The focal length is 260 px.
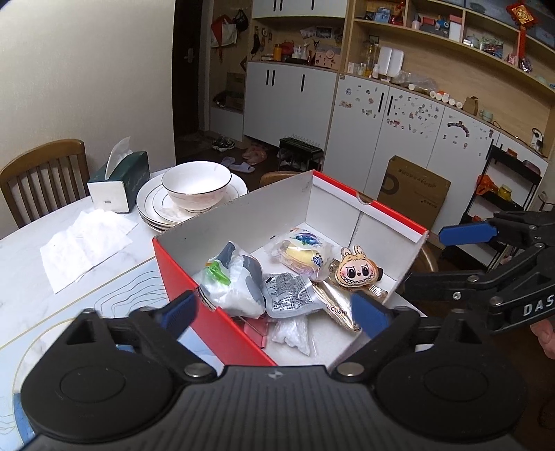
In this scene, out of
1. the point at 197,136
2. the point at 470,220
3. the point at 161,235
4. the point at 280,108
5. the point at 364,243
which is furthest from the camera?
the point at 197,136

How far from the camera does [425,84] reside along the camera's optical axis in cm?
139.0

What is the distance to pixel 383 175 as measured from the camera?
1786 millimetres

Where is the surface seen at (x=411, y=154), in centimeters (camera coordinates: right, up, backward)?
(94.1, 52.8, -156.7)

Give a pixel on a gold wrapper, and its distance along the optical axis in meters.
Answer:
[333, 302], 0.308 meters

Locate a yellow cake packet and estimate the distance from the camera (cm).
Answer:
(302, 250), 36.3 cm

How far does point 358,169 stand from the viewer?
191.2cm

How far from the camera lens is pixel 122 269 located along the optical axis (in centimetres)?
35.0

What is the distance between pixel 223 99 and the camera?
2639 millimetres

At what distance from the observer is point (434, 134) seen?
1397 millimetres

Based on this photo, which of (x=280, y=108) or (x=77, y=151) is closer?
(x=77, y=151)

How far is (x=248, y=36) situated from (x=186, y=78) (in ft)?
2.873

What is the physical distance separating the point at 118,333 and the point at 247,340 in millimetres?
116

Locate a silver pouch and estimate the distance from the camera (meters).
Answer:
[288, 295], 0.294 meters

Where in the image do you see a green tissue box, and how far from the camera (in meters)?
[120,177], 0.419 meters

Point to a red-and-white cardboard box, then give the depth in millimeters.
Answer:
(215,323), 213 millimeters

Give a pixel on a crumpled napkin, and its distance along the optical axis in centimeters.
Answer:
(83,239), 38.0 centimeters

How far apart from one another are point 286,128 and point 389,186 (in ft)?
3.597

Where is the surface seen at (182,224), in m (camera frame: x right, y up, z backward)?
(-0.104, 0.008, -0.279)

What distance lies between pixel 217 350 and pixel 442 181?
169.0 centimetres

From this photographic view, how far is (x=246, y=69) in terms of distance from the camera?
2.215m

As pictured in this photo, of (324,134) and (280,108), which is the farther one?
(280,108)

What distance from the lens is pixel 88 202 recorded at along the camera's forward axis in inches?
18.49
